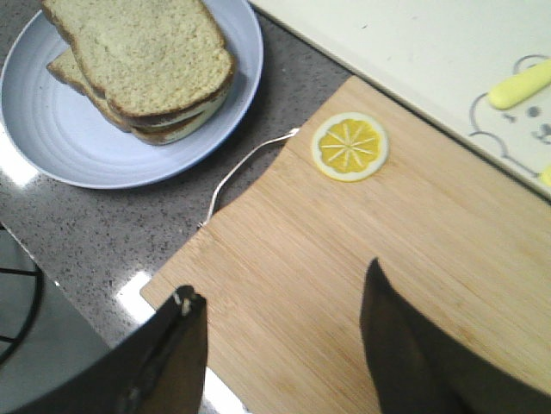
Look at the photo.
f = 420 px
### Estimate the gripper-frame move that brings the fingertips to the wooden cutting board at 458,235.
Right 0.125 metres / down 0.058 metres / forward 0.172 metres.

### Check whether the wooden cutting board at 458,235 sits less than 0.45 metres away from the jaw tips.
Yes.

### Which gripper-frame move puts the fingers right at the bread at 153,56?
Left 0.096 metres / up 0.057 metres / forward 0.245 metres.

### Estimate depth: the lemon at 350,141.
0.325 metres.

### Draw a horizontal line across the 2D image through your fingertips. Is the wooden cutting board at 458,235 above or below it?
Above.

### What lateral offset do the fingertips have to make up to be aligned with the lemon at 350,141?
Right 0.055 metres.

